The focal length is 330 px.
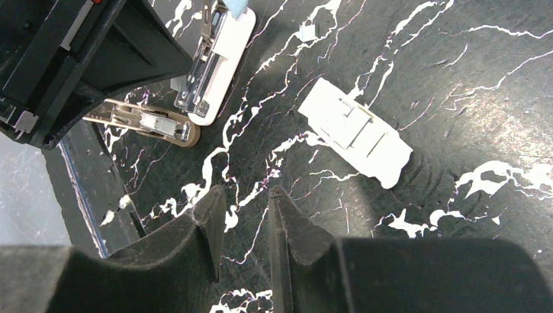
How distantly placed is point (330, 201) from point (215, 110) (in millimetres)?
125

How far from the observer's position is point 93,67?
18.2 cm

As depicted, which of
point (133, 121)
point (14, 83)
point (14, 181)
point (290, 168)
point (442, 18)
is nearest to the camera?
point (14, 83)

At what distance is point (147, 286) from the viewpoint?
5.0 cm

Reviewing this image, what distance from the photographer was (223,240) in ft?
0.911

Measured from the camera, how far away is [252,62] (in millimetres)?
270

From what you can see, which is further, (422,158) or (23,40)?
(422,158)

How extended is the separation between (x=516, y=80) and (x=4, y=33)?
0.822 feet

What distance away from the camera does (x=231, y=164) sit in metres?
0.277

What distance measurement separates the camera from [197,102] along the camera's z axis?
275mm

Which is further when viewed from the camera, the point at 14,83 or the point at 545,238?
the point at 545,238

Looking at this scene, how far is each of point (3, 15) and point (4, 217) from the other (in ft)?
1.794

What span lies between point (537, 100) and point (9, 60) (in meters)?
0.258

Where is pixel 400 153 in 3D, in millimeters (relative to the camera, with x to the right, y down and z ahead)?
(74, -2, 200)

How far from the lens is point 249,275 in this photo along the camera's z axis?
263 millimetres

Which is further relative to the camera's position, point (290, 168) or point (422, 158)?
point (290, 168)

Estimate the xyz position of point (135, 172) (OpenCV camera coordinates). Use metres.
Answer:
(-0.150, 0.017, 0.345)

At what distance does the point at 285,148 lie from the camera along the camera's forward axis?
25.0 cm

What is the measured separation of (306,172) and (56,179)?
37.7 cm

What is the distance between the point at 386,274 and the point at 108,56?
0.660ft

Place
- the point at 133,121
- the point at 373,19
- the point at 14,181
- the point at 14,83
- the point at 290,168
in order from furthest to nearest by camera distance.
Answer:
the point at 14,181, the point at 133,121, the point at 290,168, the point at 373,19, the point at 14,83

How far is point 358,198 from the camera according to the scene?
0.220 metres

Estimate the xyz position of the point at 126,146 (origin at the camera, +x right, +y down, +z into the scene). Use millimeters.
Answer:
(-164, -11, 355)
